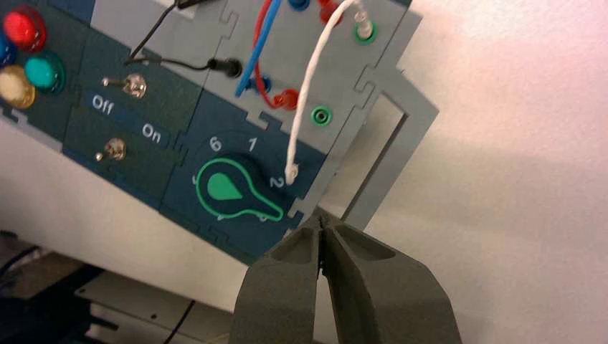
* **the knob at (45, 69) width, estimated:** 2.7cm
* **the knob at (45, 69) distance from lens:** 22.9cm
